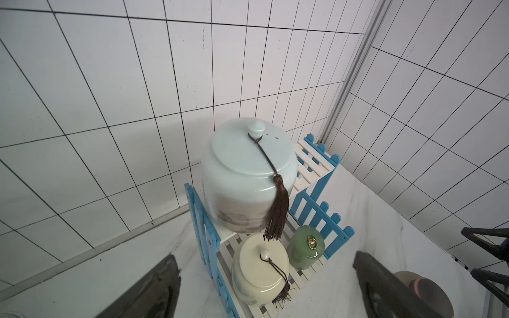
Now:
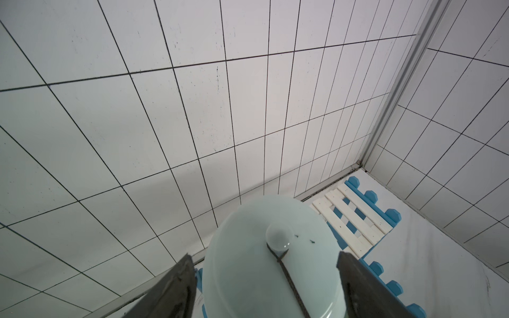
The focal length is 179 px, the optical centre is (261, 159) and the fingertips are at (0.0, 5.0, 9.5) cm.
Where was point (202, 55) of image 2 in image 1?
[192, 14]
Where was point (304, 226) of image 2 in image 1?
[273, 131]
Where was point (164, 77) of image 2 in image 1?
[158, 27]
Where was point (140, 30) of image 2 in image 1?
out of view
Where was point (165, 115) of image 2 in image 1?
[155, 63]
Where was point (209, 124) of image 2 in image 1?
[193, 80]
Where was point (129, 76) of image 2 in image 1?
[128, 20]
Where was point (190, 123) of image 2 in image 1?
[176, 75]
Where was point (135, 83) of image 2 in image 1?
[131, 27]
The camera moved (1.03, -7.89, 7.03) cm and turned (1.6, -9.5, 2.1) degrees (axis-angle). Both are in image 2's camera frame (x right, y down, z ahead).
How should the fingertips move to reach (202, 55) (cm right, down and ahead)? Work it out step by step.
Same point in image 1: (192, 14)
Lens distortion: small, but non-square pixels can throw off triangulation
Estimated depth ≈ 25.3 cm
Right of the camera ≈ -8.4 cm
Down from the camera ≈ -13.8 cm
From the fingertips = (right, down, depth) - fingertips = (-8.4, -13.8, 25.3) - (0.0, 5.0, 9.5) = (-8.4, -18.8, 15.8) cm
Between the fingers? no
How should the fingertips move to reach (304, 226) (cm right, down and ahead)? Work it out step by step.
Same point in image 1: (273, 131)
Lens distortion: small
With the camera's turn undone = (273, 131) rotated by (-1.6, 9.5, -2.1) degrees = (302, 134)
Parallax in y = 134 - 226 = -92 px
Pixels from centre = 134 - 159 = -25 px
Depth = (focal length · move down - pixels from centre · move ahead) / parallax = (179 · (-7.89) - (-25) · 7.03) / (-92) = (-1412.31 - (-175.75)) / (-92) = -1236.56 / (-92) = 13.4 cm
Right of the camera ≈ 3.2 cm
Down from the camera ≈ 4.7 cm
From the fingertips = (right, down, depth) - fingertips = (3.2, 4.7, 13.4) - (0.0, 5.0, 9.5) = (3.2, -0.3, 3.9) cm
Between the fingers? no
